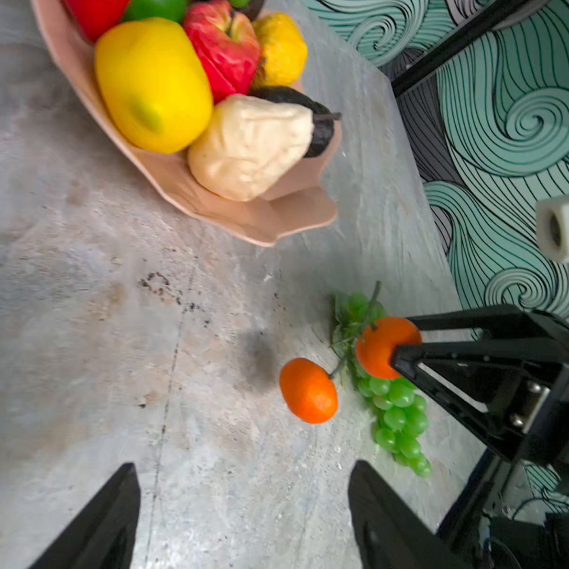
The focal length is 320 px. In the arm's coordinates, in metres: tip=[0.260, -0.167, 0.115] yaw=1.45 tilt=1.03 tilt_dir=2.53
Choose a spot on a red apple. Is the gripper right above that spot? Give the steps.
Red apple: at (220, 32)
Going straight down, the gripper lands at: (114, 458)
Offset right in the picture ≈ 0.011 m
Offset up in the picture ≈ 0.245 m
Picture right, in the arm's axes = (cos(yaw), sin(yaw)) = (cos(1.45), sin(1.45)) = (0.121, 0.993)
Picture up, in the arm's axes = (-sin(yaw), cos(yaw)) = (-0.993, 0.121)
Move = offset right · picture right + offset up · picture up = 0.011 · (0.121, 0.993) + 0.245 · (-0.993, 0.121) = (-0.242, 0.041) m
Target = tip + move = (0.260, -0.167) + (-0.242, 0.041) = (0.018, -0.126) m
Length of the move = √((-0.242)² + 0.041²) = 0.245 m
Lined up (within 0.02 m)? 0.245 ≥ 0.02, so no
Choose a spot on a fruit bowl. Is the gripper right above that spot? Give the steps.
Fruit bowl: at (294, 207)
Going straight down, the gripper lands at: (114, 458)
Offset right in the picture ≈ 0.106 m
Offset up in the picture ≈ 0.171 m
Picture right, in the arm's axes = (cos(yaw), sin(yaw)) = (cos(1.45), sin(1.45)) = (0.121, 0.993)
Picture up, in the arm's axes = (-sin(yaw), cos(yaw)) = (-0.993, 0.121)
Move = offset right · picture right + offset up · picture up = 0.106 · (0.121, 0.993) + 0.171 · (-0.993, 0.121) = (-0.157, 0.126) m
Target = tip + move = (0.260, -0.167) + (-0.157, 0.126) = (0.103, -0.041) m
Length of the move = √((-0.157)² + 0.126²) = 0.201 m
Lined up (within 0.02 m)? 0.201 ≥ 0.02, so no
